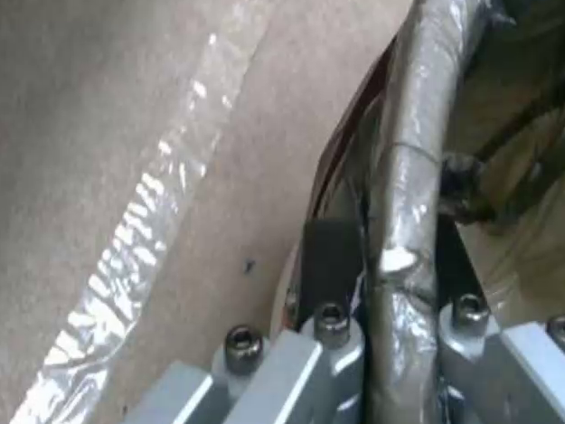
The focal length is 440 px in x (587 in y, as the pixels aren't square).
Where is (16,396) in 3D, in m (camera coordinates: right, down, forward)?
(-0.160, 0.083, 0.277)

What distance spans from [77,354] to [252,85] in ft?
0.695

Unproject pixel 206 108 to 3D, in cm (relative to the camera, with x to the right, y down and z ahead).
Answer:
(-6.2, -6.5, 37.0)

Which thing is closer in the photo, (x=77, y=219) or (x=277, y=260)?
(x=77, y=219)

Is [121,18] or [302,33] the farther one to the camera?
[302,33]

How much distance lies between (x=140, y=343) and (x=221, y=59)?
7.42 inches

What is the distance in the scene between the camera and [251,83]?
394mm

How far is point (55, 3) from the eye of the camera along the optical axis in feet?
1.108

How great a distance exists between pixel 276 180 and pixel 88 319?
16.5 cm

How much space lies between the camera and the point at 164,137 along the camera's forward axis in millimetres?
349

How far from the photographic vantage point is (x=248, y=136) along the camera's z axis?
0.381 metres

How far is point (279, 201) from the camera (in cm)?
38.1

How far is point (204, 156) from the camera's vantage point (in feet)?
1.179

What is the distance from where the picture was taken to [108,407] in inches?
11.60

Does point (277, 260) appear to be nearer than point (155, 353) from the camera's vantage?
No

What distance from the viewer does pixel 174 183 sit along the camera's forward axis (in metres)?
0.344

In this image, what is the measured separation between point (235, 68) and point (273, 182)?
83 mm

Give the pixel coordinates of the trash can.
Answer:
(422,99)
